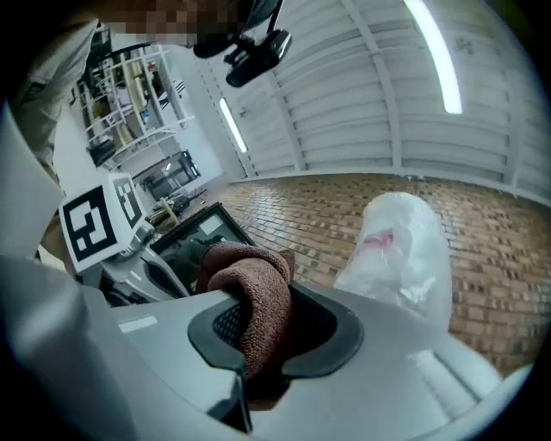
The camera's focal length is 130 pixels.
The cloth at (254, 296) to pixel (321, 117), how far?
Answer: 228.9 centimetres
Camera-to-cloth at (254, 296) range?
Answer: 7.4 centimetres
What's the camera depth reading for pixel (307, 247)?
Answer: 71.2 centimetres
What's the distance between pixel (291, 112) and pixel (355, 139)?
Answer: 116.7 centimetres
